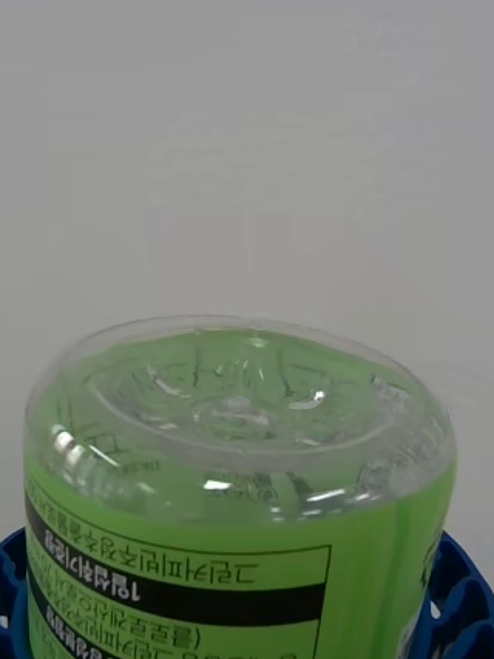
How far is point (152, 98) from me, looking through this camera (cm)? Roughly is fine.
About 22 cm.
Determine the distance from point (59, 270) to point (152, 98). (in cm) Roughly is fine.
About 7 cm.
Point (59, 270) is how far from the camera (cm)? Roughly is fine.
About 23 cm.
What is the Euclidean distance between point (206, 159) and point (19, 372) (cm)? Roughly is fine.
About 11 cm.
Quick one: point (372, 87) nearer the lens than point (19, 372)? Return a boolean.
True
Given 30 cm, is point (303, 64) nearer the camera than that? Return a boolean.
True
